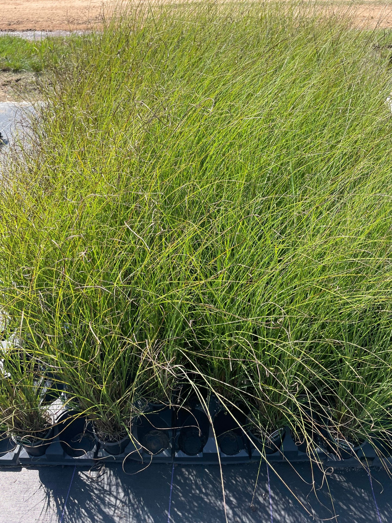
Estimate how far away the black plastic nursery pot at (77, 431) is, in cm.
140.1
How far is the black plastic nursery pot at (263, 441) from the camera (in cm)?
135.4
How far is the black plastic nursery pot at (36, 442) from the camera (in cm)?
133.1
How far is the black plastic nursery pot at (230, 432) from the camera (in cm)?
141.7
